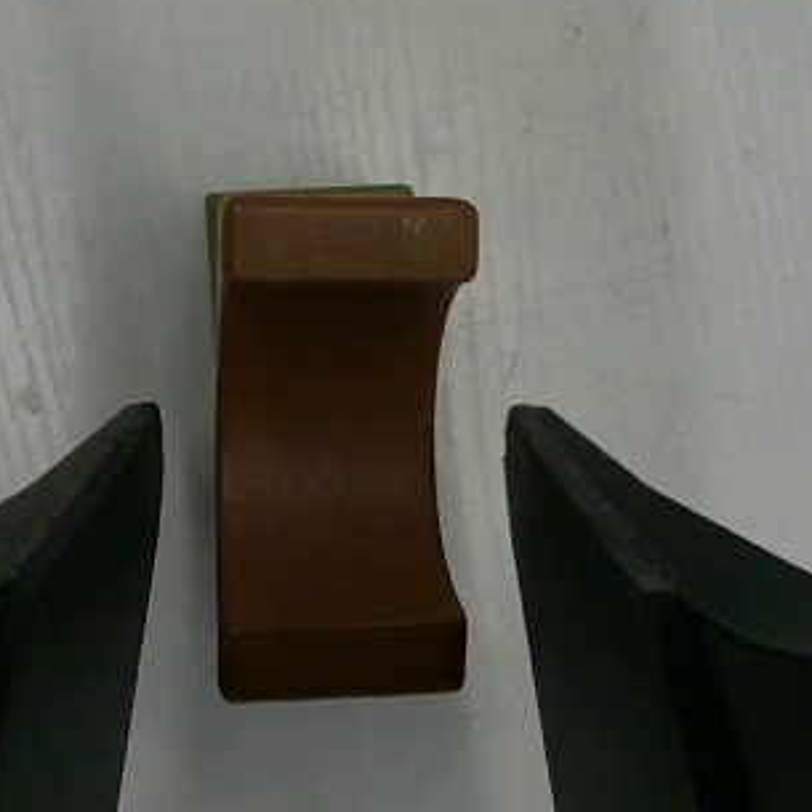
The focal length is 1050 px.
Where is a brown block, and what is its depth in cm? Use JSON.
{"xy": [339, 605], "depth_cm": 12.3}
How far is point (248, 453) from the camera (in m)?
0.130
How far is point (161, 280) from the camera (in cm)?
17.2
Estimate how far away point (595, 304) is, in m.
0.184
